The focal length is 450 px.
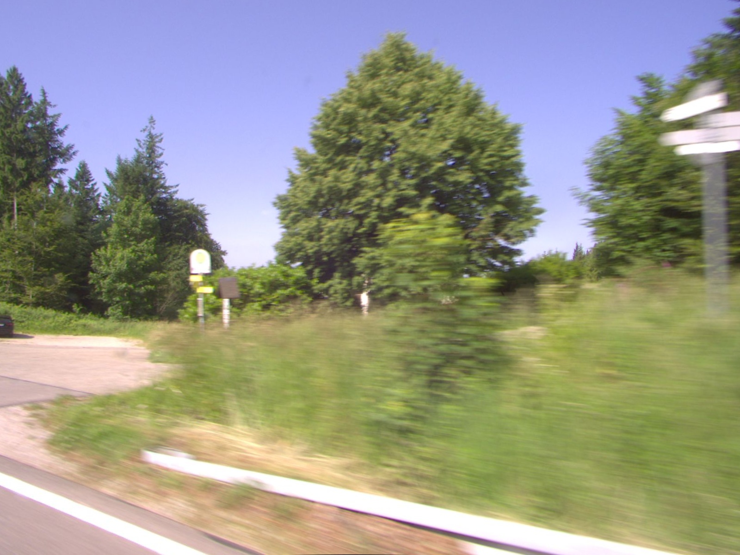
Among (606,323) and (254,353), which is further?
(254,353)

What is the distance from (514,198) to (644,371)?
1249cm

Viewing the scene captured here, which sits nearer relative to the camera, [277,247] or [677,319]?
[677,319]

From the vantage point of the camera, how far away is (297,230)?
703 inches

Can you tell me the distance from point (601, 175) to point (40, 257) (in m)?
49.8

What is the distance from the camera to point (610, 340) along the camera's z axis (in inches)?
197

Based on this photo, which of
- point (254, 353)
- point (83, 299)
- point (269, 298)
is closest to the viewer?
point (254, 353)

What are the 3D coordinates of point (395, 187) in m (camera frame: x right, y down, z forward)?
(0.88, -3.01, 15.96)

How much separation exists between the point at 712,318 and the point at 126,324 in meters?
48.1

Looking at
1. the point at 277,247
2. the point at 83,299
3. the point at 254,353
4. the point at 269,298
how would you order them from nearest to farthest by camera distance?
1. the point at 254,353
2. the point at 269,298
3. the point at 277,247
4. the point at 83,299

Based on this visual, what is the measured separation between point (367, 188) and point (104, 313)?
4509 centimetres

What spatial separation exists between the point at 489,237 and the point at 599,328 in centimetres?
1343

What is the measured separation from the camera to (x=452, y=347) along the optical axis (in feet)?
15.3

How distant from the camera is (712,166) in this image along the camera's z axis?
5.06 metres

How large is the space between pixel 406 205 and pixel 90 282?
168 ft

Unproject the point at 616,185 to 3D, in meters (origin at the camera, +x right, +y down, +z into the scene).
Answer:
(8.41, -3.01, 16.01)

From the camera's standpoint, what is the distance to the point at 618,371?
4570 millimetres

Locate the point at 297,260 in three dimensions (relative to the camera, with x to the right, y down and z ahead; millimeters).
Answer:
(-2891, -656, 17916)

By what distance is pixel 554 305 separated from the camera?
507 centimetres

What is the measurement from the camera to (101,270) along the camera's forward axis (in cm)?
4570

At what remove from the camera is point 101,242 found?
180 ft

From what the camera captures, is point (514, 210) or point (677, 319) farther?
point (514, 210)

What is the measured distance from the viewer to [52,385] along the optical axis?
7342 mm
